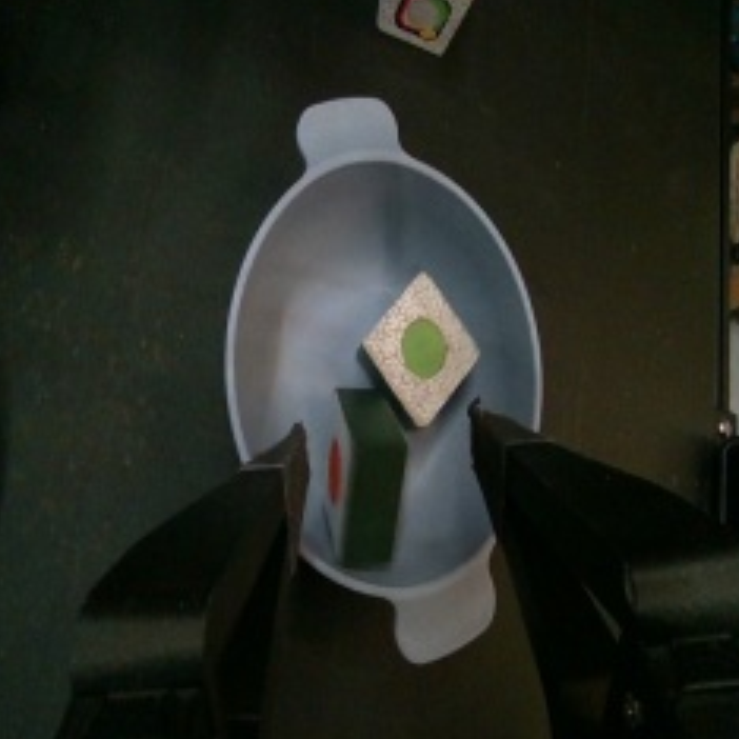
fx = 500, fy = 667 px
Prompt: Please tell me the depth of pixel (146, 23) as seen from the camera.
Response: About 0.209 meters from the camera.

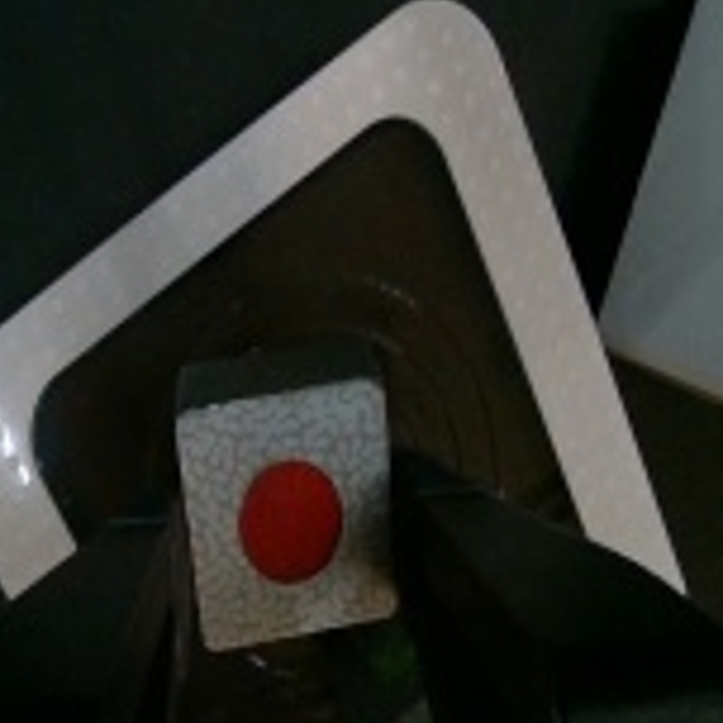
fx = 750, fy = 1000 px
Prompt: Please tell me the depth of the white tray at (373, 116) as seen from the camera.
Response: About 0.195 meters from the camera.

